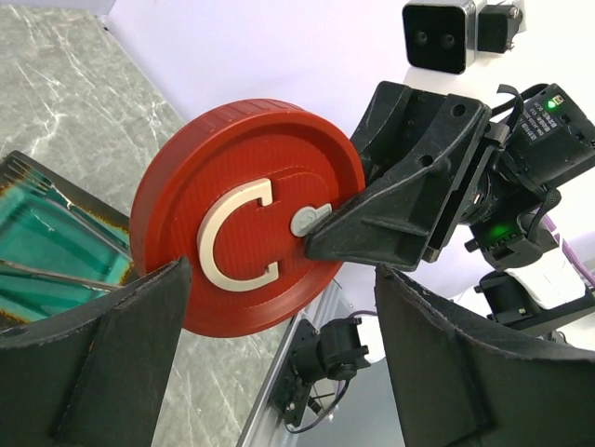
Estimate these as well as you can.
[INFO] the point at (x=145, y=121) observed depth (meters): 0.673
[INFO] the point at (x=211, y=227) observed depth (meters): 0.148
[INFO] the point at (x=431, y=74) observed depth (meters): 0.228
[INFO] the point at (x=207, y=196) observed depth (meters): 0.146
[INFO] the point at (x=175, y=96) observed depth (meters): 0.794
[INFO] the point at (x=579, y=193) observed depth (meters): 0.654
